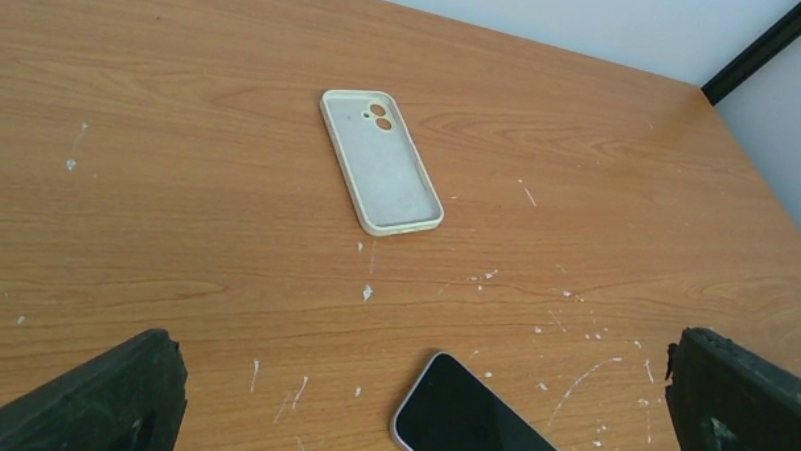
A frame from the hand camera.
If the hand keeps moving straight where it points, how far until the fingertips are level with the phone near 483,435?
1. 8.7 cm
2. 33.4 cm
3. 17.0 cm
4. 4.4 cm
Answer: 3.
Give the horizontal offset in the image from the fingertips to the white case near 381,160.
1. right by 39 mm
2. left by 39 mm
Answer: 2.
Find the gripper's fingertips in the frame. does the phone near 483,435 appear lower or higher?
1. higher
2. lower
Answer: 2.
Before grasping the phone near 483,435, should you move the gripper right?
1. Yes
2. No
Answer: 1.
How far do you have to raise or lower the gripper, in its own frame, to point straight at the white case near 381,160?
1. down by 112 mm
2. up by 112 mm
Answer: 1.
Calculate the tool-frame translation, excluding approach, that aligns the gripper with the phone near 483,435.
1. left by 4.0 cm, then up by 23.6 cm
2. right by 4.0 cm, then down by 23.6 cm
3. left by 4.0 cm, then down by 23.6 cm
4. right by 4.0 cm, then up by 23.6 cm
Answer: 2.
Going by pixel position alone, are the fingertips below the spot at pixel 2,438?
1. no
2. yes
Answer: 1.
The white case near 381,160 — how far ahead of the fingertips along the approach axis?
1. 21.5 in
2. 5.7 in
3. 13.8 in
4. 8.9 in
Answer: 3.
